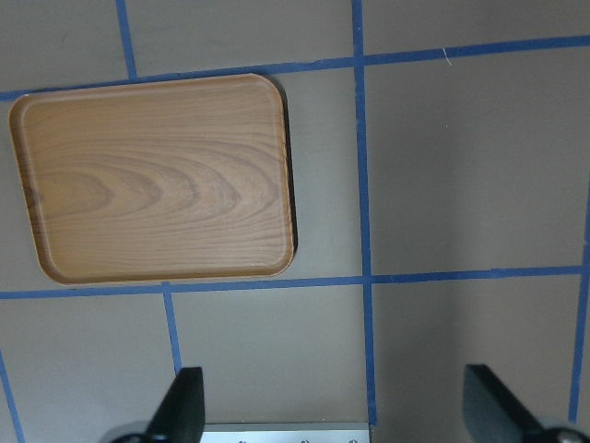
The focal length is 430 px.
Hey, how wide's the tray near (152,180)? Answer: 28.8 centimetres.
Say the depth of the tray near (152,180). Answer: 46.5 centimetres.
